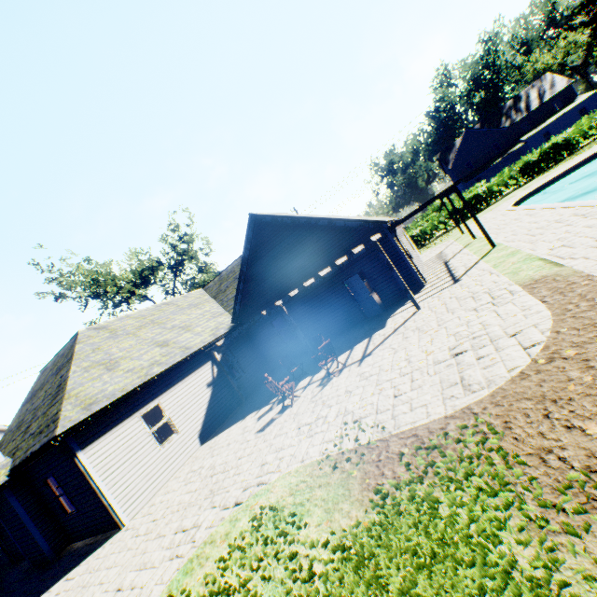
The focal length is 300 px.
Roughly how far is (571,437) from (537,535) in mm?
1193

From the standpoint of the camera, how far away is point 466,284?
10.3 metres

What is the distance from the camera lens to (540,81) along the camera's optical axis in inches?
2115

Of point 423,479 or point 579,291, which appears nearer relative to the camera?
point 423,479

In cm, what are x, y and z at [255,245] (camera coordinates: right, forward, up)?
(-238, 1636, 289)

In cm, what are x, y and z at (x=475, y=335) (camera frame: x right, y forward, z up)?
(391, 661, -82)

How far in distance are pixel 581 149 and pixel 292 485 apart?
31892mm

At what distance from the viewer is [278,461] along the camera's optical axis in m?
6.89

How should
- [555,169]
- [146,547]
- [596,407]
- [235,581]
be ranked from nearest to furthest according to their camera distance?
[596,407] → [235,581] → [146,547] → [555,169]

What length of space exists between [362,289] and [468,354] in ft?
27.9

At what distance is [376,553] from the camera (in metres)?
3.34

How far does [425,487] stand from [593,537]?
1.66 metres

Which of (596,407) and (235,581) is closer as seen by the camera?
(596,407)

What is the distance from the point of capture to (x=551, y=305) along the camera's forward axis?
5.83 metres

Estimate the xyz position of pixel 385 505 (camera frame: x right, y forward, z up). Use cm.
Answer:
(112, 382, -265)

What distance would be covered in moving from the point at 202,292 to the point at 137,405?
44.2 feet

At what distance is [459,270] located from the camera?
12.7 m

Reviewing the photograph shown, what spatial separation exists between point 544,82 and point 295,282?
68.5 metres

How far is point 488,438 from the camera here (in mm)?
3879

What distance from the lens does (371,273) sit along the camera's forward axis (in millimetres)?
14469

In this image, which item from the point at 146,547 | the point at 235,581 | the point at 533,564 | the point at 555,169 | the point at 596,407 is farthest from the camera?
the point at 555,169

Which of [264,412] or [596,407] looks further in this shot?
[264,412]

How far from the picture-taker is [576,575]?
2.25 metres
